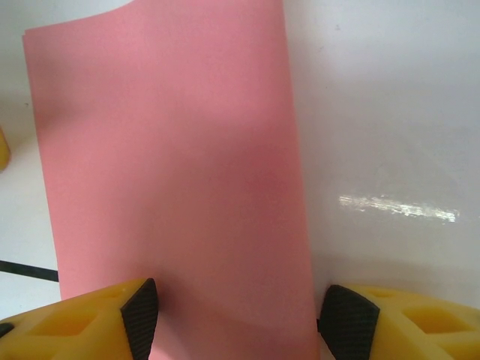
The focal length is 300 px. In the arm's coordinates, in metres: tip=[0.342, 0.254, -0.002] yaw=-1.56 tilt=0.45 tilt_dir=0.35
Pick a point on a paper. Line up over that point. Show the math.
Paper: pixel (165, 150)
Going straight down, the gripper lands at: (246, 292)
Offset right in the image ≈ -0.022 m
Offset up in the image ≈ 0.045 m
Image right, in the arm's axes = (cos(yaw), sin(yaw)) = (cos(-1.56), sin(-1.56)) = (0.011, -1.000)
Image up, in the arm's axes = (-sin(yaw), cos(yaw)) = (1.000, 0.011)
Move = offset right · image right + offset up · image up = -0.022 · (0.011, -1.000) + 0.045 · (1.000, 0.011) = (0.045, 0.022) m
Goal = tip + move = (0.342, 0.254) + (0.045, 0.022) = (0.387, 0.276) m
Length of the move = √(0.045² + 0.022²) = 0.050 m
Lined up before the move (within 0.02 m)? 0.050 ≥ 0.02, so no
